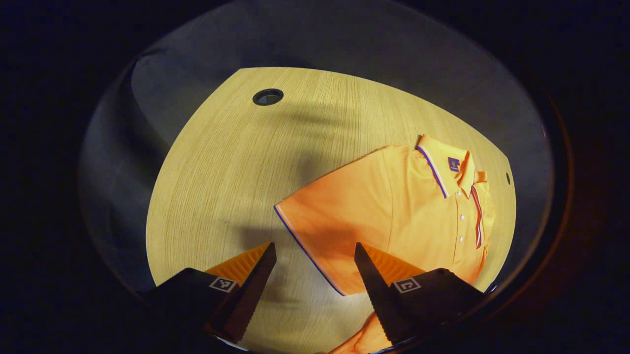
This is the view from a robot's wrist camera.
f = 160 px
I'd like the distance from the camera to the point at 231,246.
Estimated at 6.3 inches.
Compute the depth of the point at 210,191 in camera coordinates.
The point at 210,191 sits about 7.1 inches away.
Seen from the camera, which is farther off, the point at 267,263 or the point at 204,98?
I think the point at 204,98.
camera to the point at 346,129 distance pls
About 8.9 inches from the camera.
